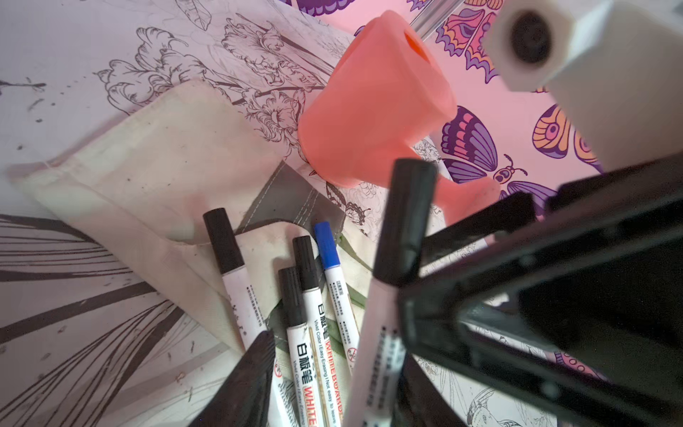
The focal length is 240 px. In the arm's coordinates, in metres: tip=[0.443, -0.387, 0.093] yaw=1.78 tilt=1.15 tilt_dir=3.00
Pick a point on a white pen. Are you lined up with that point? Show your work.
White pen: at (250, 319)
Spot straight below the gripper: (326, 347)
Gap right in the picture ≈ -0.010 m
Gap up in the picture ≈ 0.016 m
Picture right, in the arm's axes = (cos(yaw), sin(yaw)) = (cos(1.78), sin(1.78)) = (-0.208, 0.978)
Picture up, in the arm's axes = (-sin(yaw), cos(yaw)) = (-0.978, -0.208)
Move = gap right × picture right + gap up × picture up = -0.010 × (-0.208, 0.978) + 0.016 × (-0.978, -0.208) = (-0.014, -0.013) m
Target = tip + move = (0.443, -0.387) + (-0.014, -0.013) = (0.429, -0.400) m
Length of the move = √((-0.014)² + (-0.013)²) = 0.019 m
Lined up (within 0.02 m)? 0.019 < 0.02, so yes
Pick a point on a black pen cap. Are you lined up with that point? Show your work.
Black pen cap: at (404, 239)
Spot straight below the gripper: (326, 347)
Gap right in the picture ≈ -0.013 m, after correcting for the viewing angle (in raw pixels, the point is right of the landing spot)
Gap up in the picture ≈ 0.020 m
Picture right, in the arm's axes = (cos(yaw), sin(yaw)) = (cos(1.78), sin(1.78)) = (-0.208, 0.978)
Picture up, in the arm's axes = (-sin(yaw), cos(yaw)) = (-0.978, -0.208)
Move = gap right × picture right + gap up × picture up = -0.013 × (-0.208, 0.978) + 0.020 × (-0.978, -0.208) = (-0.017, -0.017) m
Target = tip + move = (0.443, -0.387) + (-0.017, -0.017) = (0.426, -0.404) m
Length of the move = √((-0.017)² + (-0.017)²) = 0.024 m
Lined up (within 0.02 m)? 0.024 ≥ 0.02, so no
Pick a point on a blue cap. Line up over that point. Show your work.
Blue cap: at (323, 232)
Spot straight below the gripper: (326, 347)
Gap right in the picture ≈ 0.039 m
Gap up in the picture ≈ 0.082 m
Picture right, in the arm's axes = (cos(yaw), sin(yaw)) = (cos(1.78), sin(1.78)) = (-0.208, 0.978)
Picture up, in the arm's axes = (-sin(yaw), cos(yaw)) = (-0.978, -0.208)
Move = gap right × picture right + gap up × picture up = 0.039 × (-0.208, 0.978) + 0.082 × (-0.978, -0.208) = (-0.088, 0.021) m
Target = tip + move = (0.443, -0.387) + (-0.088, 0.021) = (0.355, -0.366) m
Length of the move = √((-0.088)² + 0.021²) = 0.090 m
Lined up before moving (within 0.02 m)? 0.090 ≥ 0.02, so no
